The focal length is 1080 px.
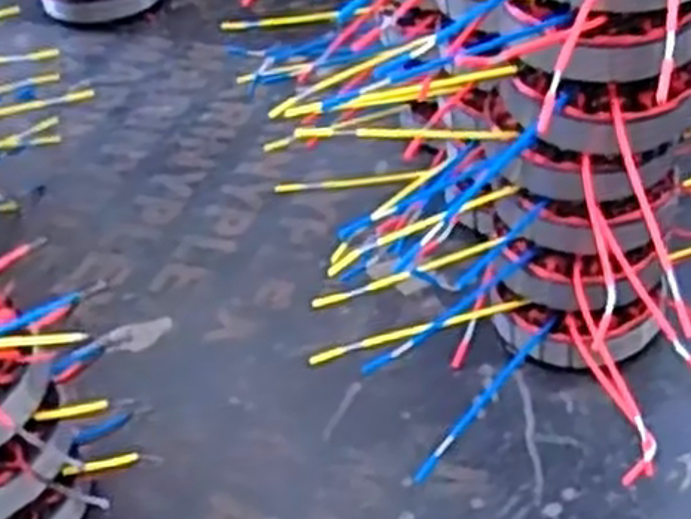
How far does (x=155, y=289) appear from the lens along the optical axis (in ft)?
1.999

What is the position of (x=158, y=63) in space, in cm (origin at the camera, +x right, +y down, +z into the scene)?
(-12.9, -13.8, 79.2)

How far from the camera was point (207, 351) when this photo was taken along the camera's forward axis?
1.863ft

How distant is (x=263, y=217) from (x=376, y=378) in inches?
6.06

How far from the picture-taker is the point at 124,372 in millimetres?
560

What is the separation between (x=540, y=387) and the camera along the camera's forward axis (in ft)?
1.709

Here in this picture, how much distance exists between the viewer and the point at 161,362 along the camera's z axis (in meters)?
0.565

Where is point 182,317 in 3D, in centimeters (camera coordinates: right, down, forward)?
(-8.3, 3.0, 58.9)

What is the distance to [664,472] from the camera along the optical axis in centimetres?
47.4

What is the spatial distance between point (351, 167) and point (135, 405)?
0.694 feet

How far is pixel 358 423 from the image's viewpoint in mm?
519

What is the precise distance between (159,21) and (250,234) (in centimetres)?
27.0

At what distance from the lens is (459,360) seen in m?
0.541

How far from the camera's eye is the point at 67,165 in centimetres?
71.0

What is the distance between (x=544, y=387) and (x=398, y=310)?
0.091 m

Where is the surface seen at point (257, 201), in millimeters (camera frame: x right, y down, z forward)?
(-50, -35, 661)
